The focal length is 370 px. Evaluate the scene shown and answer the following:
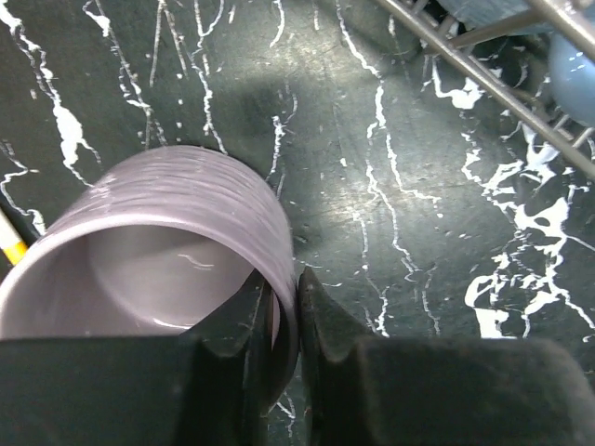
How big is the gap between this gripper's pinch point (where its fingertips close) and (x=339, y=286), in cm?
6.3

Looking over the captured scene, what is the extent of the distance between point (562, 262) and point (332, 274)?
129 millimetres

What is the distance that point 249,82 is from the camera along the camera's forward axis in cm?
16.8

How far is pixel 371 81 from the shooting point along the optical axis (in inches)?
6.63

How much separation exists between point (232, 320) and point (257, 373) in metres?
0.014

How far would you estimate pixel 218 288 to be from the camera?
0.624ft

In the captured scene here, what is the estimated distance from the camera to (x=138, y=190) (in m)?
0.114

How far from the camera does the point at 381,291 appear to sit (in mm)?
205

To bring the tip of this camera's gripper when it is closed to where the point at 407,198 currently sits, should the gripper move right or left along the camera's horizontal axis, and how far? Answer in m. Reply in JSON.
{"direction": "right", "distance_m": 0.062}

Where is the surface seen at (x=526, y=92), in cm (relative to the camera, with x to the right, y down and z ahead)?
(11.0, -6.2, 16.7)

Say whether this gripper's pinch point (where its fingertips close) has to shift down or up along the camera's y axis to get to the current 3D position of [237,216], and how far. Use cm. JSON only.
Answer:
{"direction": "up", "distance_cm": 2.2}

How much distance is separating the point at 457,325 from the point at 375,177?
0.105 m

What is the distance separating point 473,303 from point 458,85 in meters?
0.120

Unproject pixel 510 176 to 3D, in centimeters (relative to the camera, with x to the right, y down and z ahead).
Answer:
(11.2, -2.5, 18.4)

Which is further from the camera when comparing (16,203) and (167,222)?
(16,203)

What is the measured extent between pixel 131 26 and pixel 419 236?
17.1cm

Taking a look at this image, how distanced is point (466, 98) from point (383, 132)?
0.042 meters

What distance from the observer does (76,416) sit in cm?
3.0

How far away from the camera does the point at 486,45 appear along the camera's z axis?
16.2 cm

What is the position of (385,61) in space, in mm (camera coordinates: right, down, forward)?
(43, -75, 166)

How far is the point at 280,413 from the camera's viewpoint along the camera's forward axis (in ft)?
0.765

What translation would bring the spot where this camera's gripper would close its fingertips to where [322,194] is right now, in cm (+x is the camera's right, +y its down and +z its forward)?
(1.8, -3.5, 3.7)

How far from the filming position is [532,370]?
0.032 m

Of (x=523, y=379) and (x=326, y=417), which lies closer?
(x=523, y=379)

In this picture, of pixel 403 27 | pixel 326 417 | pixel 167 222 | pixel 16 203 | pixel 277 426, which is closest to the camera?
pixel 326 417

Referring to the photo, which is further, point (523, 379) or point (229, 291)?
point (229, 291)

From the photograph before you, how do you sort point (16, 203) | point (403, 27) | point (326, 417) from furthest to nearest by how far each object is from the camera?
point (16, 203), point (403, 27), point (326, 417)
